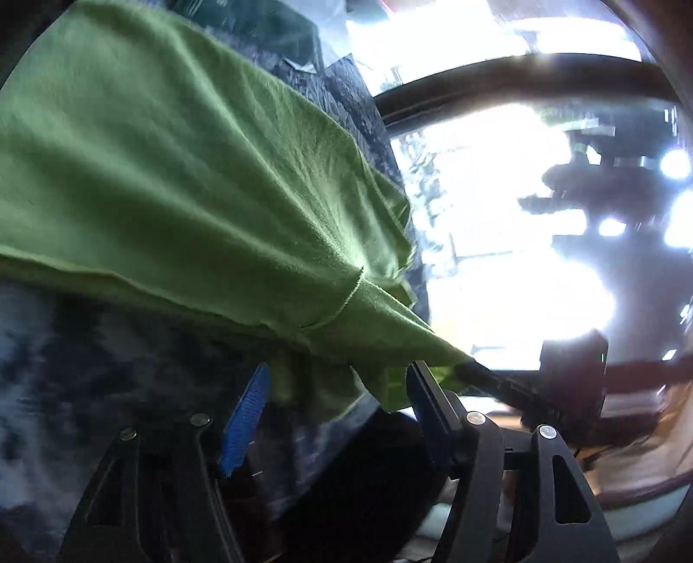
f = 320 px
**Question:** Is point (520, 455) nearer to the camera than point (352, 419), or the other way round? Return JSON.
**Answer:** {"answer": "point (520, 455)"}

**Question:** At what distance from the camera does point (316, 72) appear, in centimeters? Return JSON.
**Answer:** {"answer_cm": 24.5}

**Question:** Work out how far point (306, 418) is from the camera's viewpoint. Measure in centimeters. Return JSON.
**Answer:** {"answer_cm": 21.8}

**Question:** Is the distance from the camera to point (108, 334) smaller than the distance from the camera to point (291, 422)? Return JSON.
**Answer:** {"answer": true}

